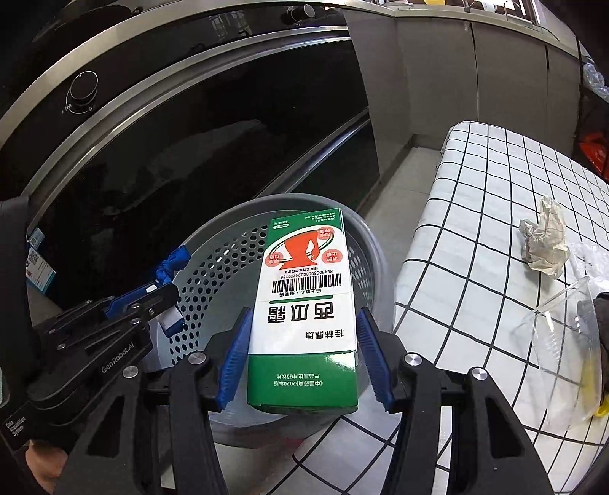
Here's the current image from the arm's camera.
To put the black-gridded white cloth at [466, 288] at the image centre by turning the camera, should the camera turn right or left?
right
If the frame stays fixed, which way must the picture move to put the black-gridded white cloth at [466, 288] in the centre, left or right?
left
